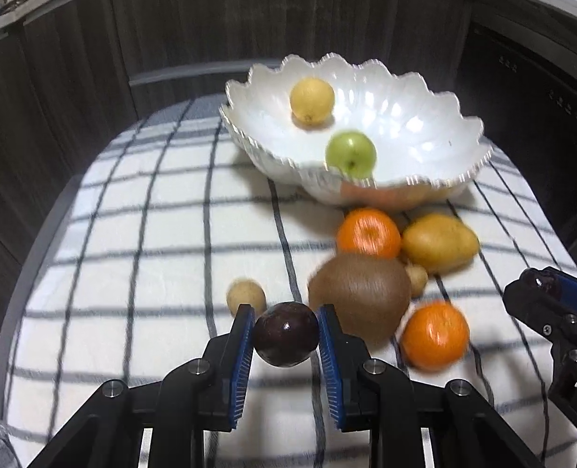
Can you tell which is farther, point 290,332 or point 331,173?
point 331,173

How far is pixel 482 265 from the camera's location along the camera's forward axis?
21.9 cm

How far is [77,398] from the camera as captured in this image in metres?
0.14

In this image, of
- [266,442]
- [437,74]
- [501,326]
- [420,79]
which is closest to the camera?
[266,442]

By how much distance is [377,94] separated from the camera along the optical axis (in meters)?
0.36

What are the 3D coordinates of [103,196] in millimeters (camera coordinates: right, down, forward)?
(-199, -41, 264)

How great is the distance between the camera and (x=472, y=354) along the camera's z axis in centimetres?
16.8

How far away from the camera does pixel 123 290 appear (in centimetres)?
19.6

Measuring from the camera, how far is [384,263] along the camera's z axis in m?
0.16

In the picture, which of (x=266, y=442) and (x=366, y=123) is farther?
(x=366, y=123)

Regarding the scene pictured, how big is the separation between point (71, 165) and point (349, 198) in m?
1.13

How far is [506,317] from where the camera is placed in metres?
0.18

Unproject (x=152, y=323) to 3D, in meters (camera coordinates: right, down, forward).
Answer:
(-0.096, 0.063, 0.181)

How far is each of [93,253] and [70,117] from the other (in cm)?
86.5

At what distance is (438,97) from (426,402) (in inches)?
14.50

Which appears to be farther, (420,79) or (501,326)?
(420,79)

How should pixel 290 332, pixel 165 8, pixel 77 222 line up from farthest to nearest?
pixel 165 8, pixel 77 222, pixel 290 332

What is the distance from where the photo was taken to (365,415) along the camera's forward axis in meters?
0.06

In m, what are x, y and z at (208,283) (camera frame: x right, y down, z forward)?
(-0.059, 0.036, 0.205)

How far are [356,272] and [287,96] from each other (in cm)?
27.6

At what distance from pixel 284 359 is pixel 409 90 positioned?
0.38m

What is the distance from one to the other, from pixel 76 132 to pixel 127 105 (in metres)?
0.24

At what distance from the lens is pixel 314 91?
0.30 meters
